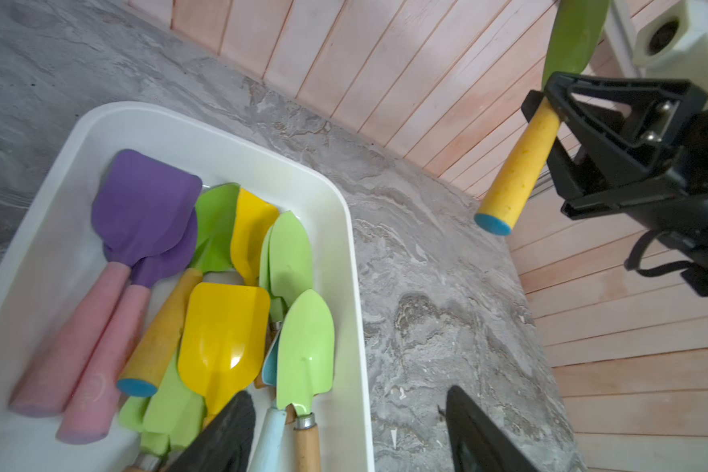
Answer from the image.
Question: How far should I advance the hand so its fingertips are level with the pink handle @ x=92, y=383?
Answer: Around 2.1 in.

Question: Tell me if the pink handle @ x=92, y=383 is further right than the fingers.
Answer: No.

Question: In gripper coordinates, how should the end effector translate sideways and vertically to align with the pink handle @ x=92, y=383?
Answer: Left by 6.5 in, down by 2.4 in.

